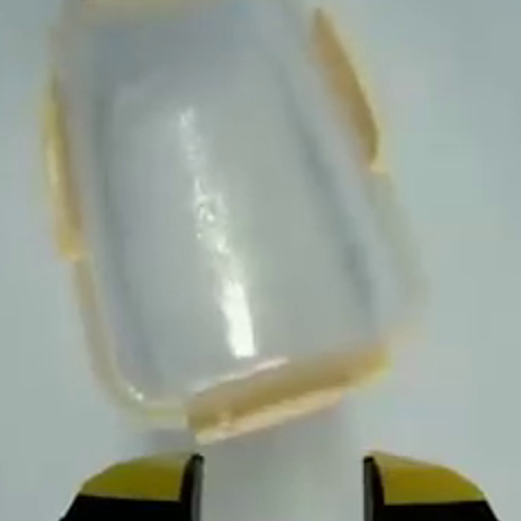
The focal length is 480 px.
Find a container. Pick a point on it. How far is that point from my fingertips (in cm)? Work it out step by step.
Where the fingertips would meet: at (314, 441), depth ≈ 12.8 cm
Container: at (234, 239), depth ≈ 21.8 cm
Ahead = object depth − fingertip depth = 21.8 − 12.8 = 9.0 cm
Right of the fingertips ≈ -3.0 cm
Down from the fingertips ≈ -5.9 cm
Total distance = √(ahead² + right² + down²) = √(9.0² + (-3.0)² + (-5.9)²) = 11.2 cm
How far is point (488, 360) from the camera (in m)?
0.21
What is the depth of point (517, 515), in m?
0.18
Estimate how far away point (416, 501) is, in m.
0.09
